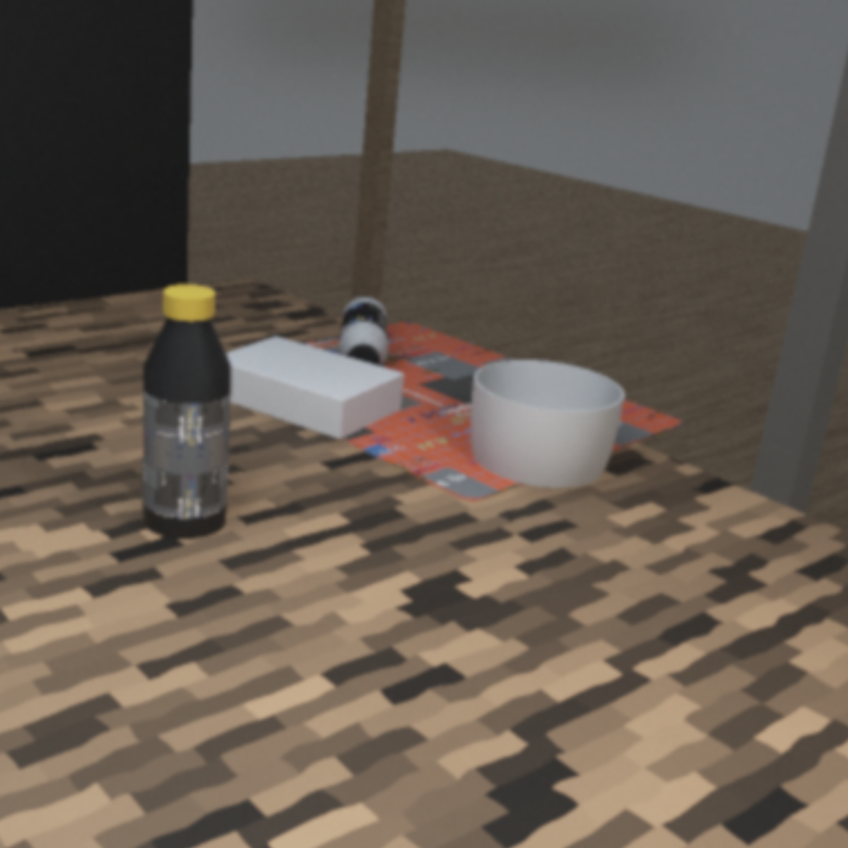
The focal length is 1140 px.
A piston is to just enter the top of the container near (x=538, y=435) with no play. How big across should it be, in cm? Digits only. 10.4
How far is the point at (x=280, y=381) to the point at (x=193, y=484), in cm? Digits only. 20.9
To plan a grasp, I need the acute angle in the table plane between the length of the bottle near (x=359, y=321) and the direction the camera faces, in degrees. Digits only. 4
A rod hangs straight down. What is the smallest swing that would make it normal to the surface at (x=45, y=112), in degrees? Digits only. 90
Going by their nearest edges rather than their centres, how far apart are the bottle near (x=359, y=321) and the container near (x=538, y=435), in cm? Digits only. 12.0
